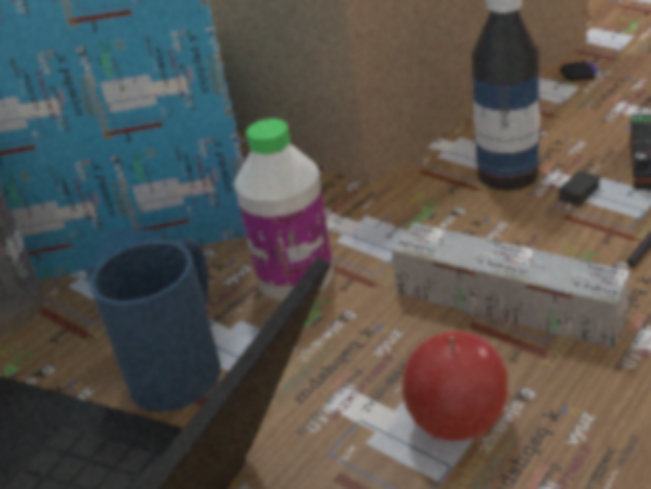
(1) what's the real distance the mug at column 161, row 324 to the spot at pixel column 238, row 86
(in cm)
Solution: 38.8
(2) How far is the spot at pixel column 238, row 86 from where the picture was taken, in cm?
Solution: 90.5
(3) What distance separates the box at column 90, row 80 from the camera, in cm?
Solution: 67.6
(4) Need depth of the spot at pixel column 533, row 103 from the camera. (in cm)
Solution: 73.3
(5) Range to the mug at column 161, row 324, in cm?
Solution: 58.5
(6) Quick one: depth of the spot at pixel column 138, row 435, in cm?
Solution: 60.0
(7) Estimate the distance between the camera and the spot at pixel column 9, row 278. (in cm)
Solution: 70.5
